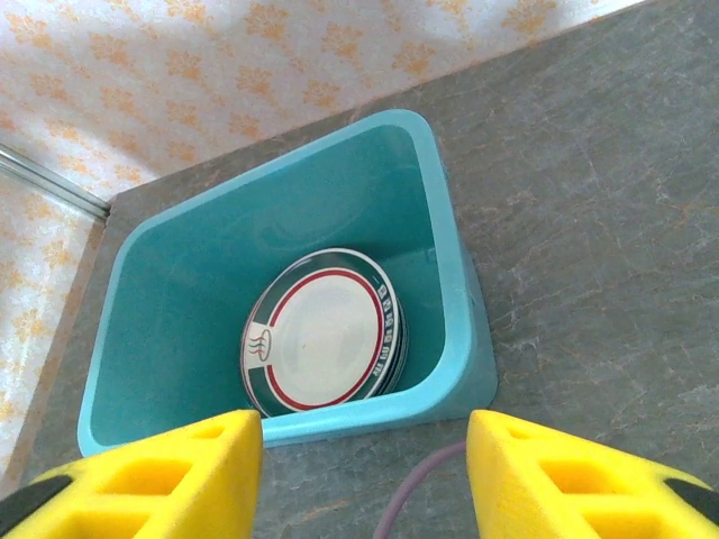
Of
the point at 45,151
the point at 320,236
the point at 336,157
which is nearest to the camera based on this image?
the point at 336,157

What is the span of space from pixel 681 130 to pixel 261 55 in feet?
1.600

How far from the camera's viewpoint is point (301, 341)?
0.463m

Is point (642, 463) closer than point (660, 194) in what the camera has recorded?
Yes

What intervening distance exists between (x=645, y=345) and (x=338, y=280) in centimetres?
27.9

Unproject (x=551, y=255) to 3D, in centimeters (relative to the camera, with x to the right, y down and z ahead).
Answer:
(17.8, -1.0, 41.7)

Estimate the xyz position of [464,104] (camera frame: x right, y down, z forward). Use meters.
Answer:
(0.125, -0.200, 0.544)

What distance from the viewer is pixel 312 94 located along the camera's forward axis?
631 millimetres

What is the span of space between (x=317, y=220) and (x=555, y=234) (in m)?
0.231

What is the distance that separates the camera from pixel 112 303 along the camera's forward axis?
40.8 cm

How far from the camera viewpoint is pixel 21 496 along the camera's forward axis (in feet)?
0.194

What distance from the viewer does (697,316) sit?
1.126ft

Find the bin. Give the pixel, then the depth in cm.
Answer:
(449,258), 25.9 cm

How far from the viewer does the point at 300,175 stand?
1.238ft

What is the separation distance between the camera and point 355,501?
41.0 centimetres

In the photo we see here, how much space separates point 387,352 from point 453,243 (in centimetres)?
15.5

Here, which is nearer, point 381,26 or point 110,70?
point 381,26

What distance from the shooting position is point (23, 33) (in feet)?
1.840
